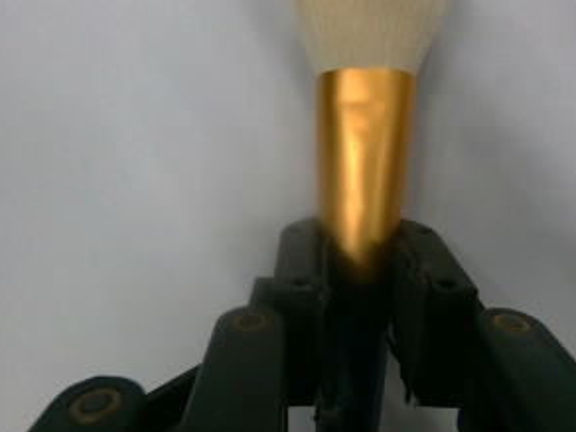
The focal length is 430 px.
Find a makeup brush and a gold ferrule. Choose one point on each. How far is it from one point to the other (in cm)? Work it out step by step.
Makeup brush: at (367, 36), depth ≈ 7.9 cm
Gold ferrule: at (363, 95), depth ≈ 8.1 cm
Offset in the image plane ≈ 1.0 cm
Depth offset = 8.1 - 7.9 = 0.2 cm
Distance = sqrt(offset in the image plane^2 + depth offset^2) = sqrt(1.0^2 + 0.2^2) = 1.0 cm
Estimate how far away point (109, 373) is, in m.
0.11
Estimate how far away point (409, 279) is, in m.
0.08
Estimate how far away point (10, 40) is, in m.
0.11
